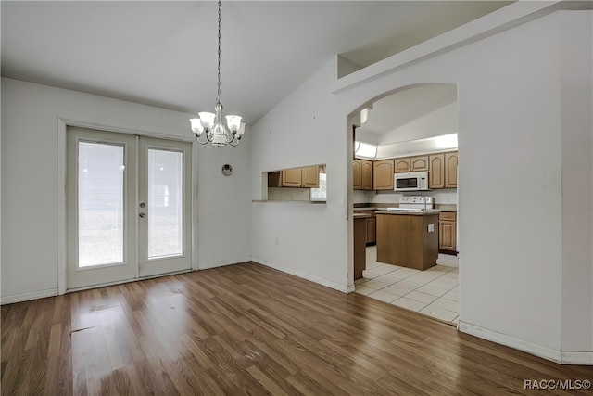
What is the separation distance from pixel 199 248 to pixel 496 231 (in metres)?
3.98

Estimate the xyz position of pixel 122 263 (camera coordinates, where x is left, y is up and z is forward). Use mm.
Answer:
(2478, -938, 3670)

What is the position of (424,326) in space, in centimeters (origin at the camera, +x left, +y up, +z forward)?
(-119, -119, 238)

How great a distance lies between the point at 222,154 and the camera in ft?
14.9

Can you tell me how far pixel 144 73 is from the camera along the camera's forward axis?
312cm

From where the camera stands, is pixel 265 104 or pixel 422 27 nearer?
pixel 422 27

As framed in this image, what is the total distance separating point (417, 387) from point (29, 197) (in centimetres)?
429

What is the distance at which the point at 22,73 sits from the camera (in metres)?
2.84

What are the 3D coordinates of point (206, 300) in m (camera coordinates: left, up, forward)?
(1.06, -1.21, 3.02)

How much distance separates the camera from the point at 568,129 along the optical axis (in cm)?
184

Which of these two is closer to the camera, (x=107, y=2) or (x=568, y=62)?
(x=568, y=62)

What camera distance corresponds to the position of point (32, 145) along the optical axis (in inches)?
119

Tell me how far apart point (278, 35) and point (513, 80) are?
2250 mm

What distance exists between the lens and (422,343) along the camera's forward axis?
82.8 inches

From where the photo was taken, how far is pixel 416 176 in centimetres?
595

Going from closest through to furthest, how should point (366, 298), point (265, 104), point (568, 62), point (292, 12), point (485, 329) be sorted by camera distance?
point (568, 62), point (485, 329), point (292, 12), point (366, 298), point (265, 104)

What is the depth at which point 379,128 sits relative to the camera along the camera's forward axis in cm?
602

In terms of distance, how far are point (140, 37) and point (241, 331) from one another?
3045 millimetres

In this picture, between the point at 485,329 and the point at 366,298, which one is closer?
the point at 485,329

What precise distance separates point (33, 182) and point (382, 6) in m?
4.33

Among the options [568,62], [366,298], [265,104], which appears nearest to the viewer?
[568,62]

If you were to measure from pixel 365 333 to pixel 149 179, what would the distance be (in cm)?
359

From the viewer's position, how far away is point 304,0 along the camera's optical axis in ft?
7.97
